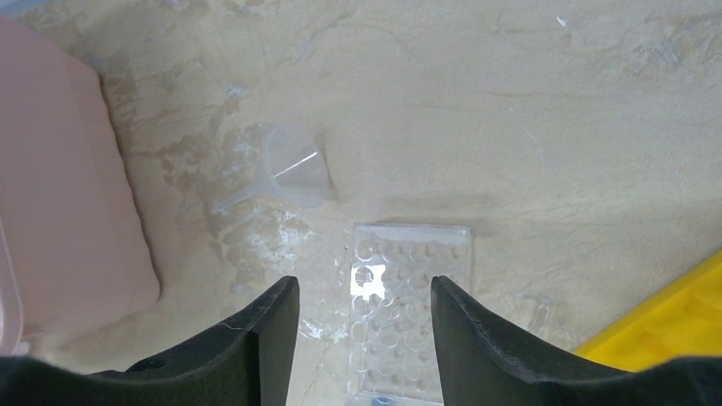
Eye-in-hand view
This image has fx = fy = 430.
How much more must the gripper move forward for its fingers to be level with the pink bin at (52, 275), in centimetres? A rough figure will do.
8 cm
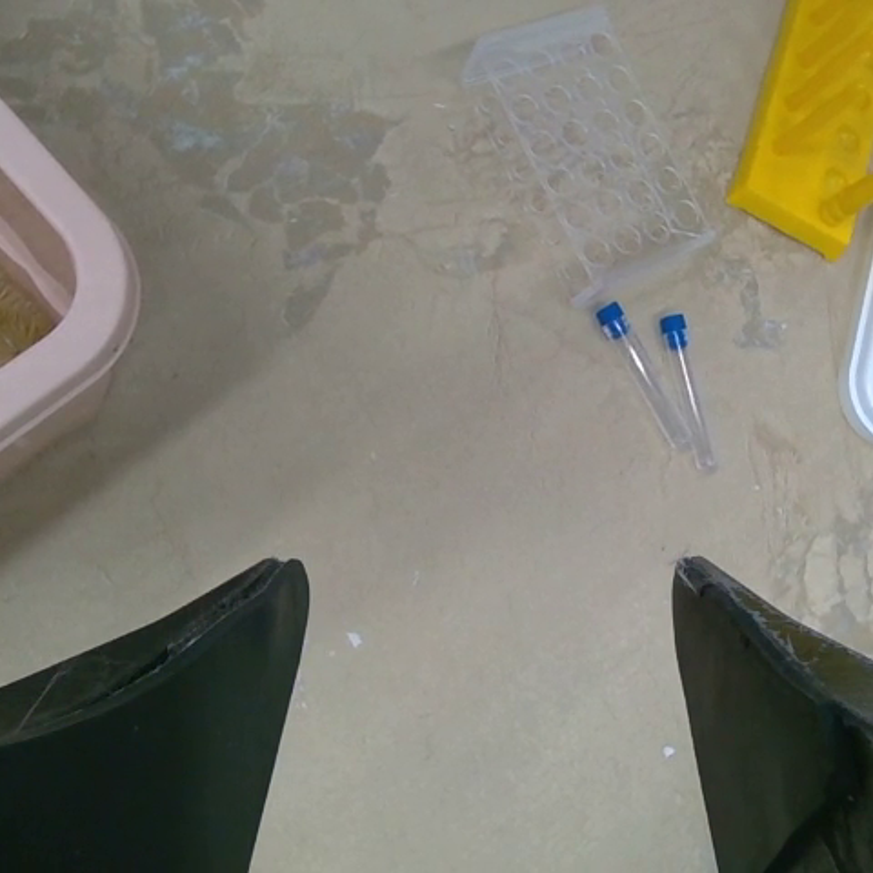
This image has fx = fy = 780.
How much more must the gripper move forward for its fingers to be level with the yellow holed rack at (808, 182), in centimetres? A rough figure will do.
33 cm
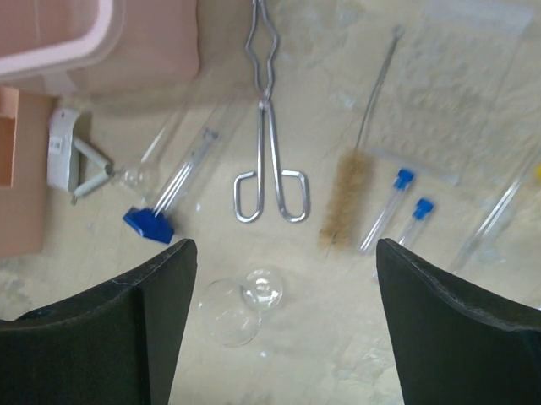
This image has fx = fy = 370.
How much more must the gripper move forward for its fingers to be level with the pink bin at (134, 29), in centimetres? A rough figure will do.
19 cm
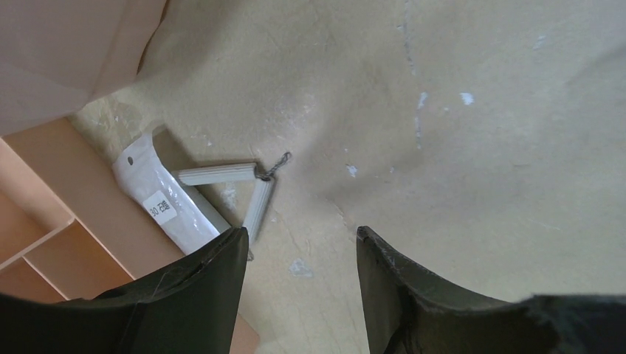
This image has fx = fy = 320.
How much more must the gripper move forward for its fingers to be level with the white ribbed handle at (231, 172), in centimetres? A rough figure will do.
5 cm
